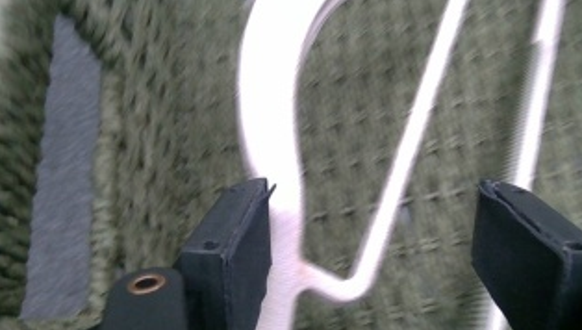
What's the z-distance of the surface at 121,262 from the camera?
12.6cm
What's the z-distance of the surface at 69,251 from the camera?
84.9cm
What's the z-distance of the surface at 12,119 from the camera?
8.6cm
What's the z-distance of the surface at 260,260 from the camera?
8.8cm
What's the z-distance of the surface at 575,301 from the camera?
6.4cm
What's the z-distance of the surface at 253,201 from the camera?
8.7cm
